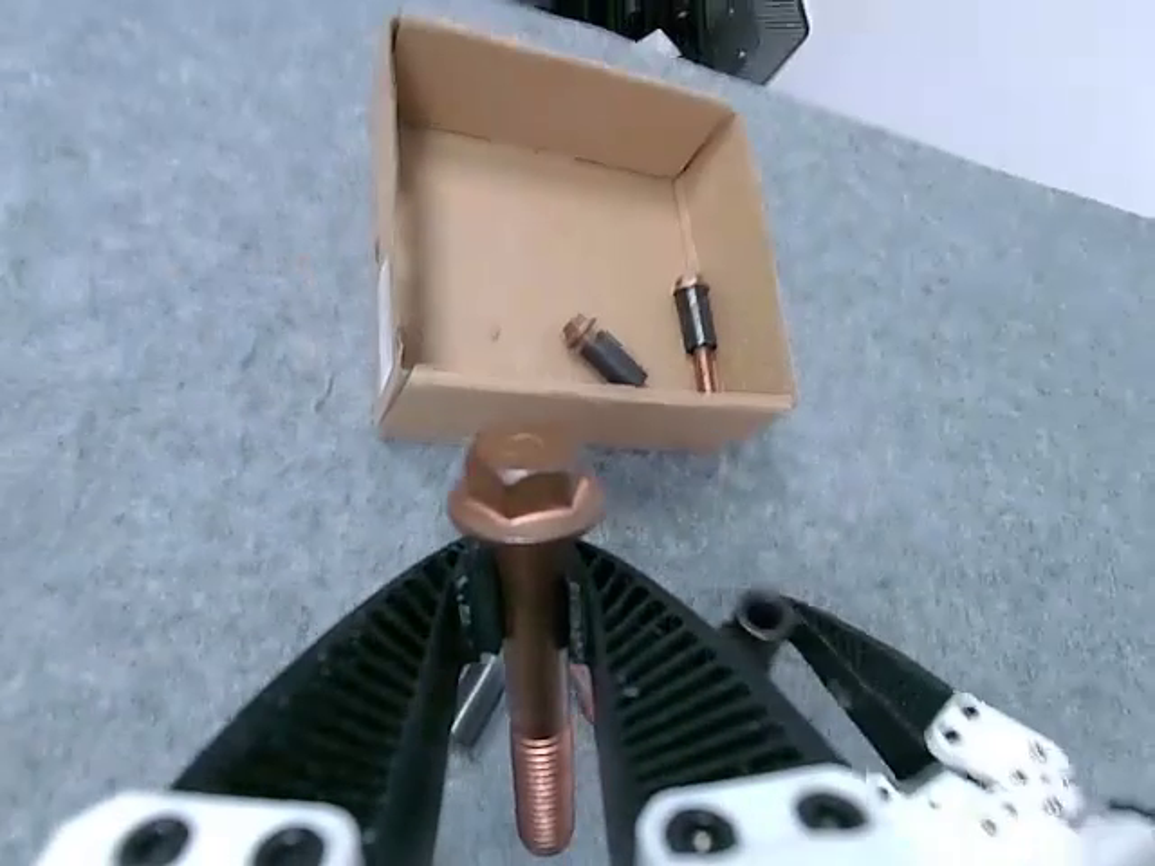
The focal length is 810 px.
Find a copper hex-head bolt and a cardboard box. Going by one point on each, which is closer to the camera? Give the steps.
Copper hex-head bolt: at (524, 497), depth: about 11.4 cm
Cardboard box: at (551, 188), depth: about 47.1 cm
Comparison: 11.4 < 47.1
Answer: copper hex-head bolt
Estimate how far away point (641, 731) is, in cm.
8.9
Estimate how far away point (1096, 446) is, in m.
0.543
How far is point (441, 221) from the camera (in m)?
0.436
